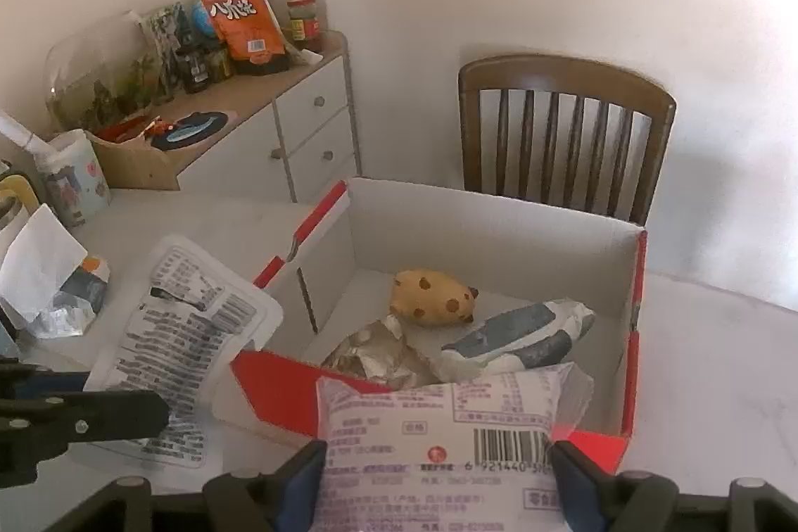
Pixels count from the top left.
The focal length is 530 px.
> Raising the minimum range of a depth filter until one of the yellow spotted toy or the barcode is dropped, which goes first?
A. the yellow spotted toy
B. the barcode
B
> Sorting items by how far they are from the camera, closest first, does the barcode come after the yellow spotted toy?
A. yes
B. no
B
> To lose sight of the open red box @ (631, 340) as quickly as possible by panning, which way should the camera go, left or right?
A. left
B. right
A
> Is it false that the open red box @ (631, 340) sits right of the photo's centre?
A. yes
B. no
B
